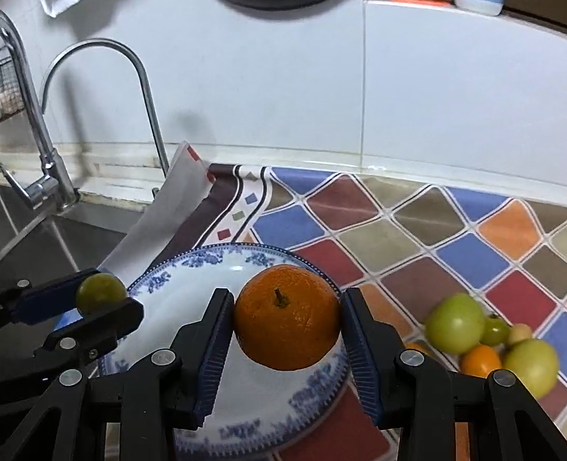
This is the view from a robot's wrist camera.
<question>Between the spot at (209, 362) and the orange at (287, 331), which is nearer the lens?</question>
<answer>the spot at (209, 362)</answer>
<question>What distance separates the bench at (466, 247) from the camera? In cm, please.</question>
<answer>32 cm</answer>
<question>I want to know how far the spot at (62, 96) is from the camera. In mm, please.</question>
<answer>464 mm</answer>
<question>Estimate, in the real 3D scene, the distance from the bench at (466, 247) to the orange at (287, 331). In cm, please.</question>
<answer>30 cm</answer>
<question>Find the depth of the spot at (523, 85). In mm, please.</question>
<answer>257 mm</answer>
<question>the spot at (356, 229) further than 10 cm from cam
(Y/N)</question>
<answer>Y</answer>
